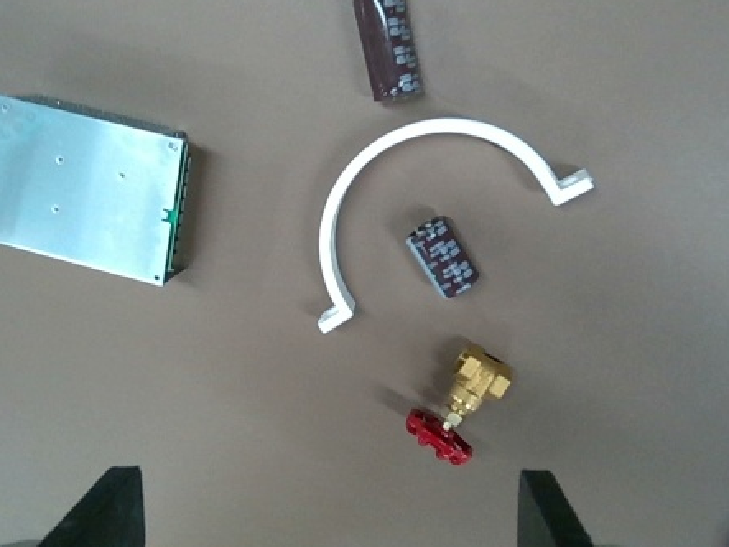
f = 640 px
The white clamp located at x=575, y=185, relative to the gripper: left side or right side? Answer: It's right for the white clamp located at x=575, y=185.
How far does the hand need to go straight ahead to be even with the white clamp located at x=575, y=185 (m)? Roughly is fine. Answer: Roughly 0.23 m.
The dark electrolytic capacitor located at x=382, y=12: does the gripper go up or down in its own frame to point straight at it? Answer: The gripper should go up.
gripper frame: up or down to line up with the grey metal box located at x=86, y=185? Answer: The gripper should go up.
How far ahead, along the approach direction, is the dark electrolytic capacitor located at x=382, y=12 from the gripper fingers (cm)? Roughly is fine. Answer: 22 cm from the fingertips.
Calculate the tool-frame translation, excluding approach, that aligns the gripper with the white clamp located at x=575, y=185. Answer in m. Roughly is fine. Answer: Move 0.13 m to the right and 0.09 m up.
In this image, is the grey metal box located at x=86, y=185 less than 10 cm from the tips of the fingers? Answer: no
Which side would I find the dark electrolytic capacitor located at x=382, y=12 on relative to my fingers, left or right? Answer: I'd say right.
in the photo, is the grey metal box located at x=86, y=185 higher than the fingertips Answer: Yes.
